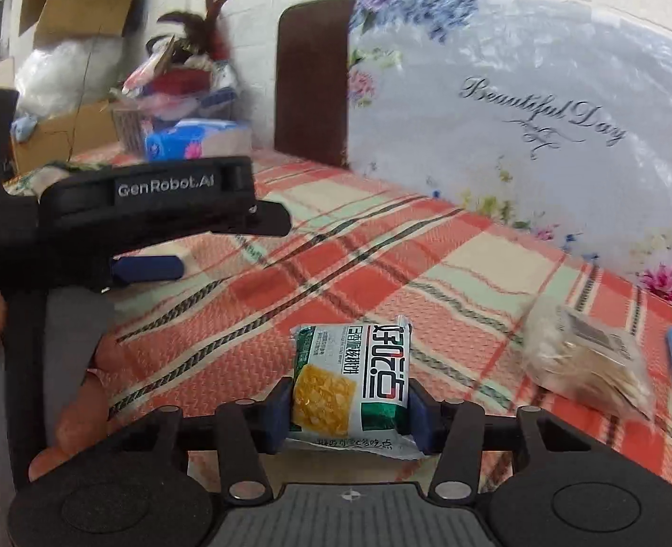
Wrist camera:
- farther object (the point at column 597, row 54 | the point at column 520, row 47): The point at column 520, row 47
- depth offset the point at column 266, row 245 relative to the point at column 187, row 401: 11.0 centimetres
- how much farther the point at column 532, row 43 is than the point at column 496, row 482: 12.2 centimetres
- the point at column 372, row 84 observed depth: 36.8 centimetres
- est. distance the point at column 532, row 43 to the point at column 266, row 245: 29.9 centimetres
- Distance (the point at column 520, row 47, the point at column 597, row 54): 7.4 centimetres
